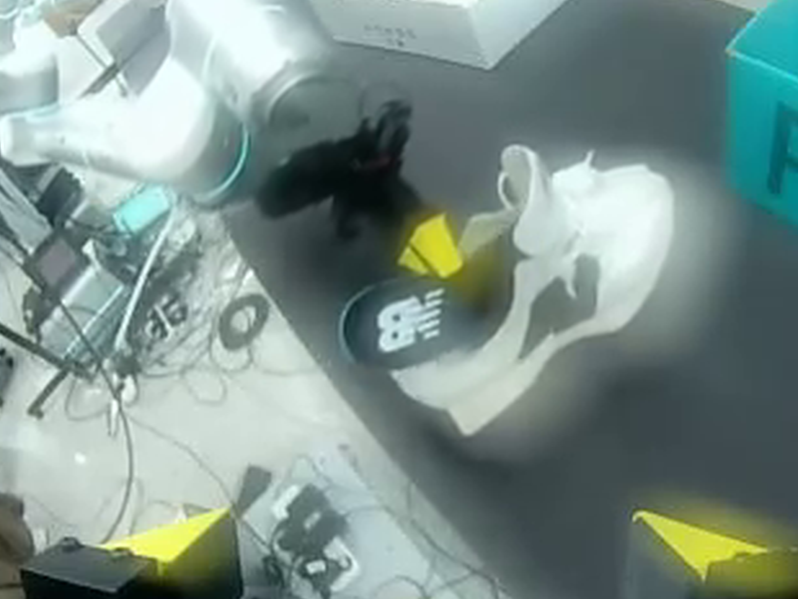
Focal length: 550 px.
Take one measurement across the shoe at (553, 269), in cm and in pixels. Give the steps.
True span ≈ 24.7 cm
Edges: (471, 435), (603, 171)
Apparent span = √((603 − 471)² + (435 − 171)²) = 295 px
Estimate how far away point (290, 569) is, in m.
1.094
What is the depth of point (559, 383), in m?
0.439
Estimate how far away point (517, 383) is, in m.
0.426
